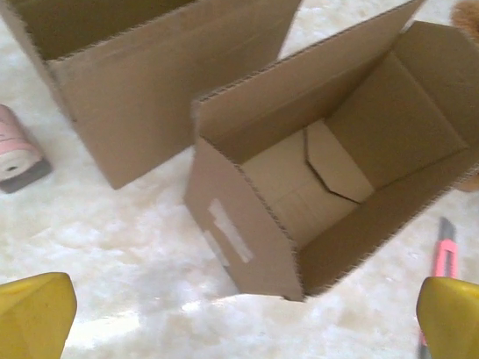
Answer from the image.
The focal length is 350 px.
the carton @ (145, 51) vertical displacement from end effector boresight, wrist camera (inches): 1.6 up
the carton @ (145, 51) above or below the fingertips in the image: above
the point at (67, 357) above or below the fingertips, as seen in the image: below
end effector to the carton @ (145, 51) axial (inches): 7.0
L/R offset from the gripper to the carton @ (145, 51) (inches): 2.8 to the left
